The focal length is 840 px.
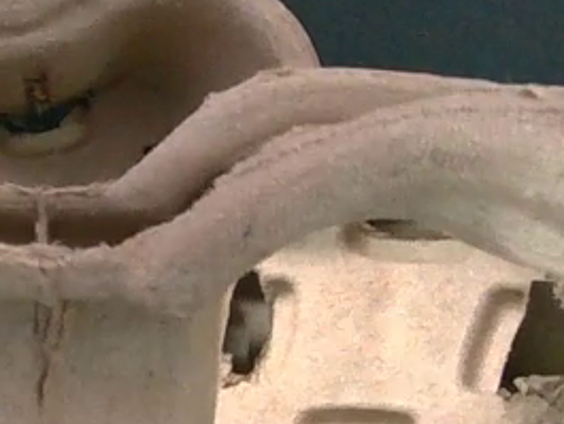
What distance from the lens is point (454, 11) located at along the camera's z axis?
23.1cm

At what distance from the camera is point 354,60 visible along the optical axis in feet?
0.75

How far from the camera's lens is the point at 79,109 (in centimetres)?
17.6

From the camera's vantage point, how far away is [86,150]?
17.6 cm

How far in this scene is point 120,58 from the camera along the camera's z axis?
0.516 feet

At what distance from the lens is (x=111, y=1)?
0.443 ft

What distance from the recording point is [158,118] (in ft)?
0.57

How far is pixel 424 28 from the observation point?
23.0 cm

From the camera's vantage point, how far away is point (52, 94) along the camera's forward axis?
167mm
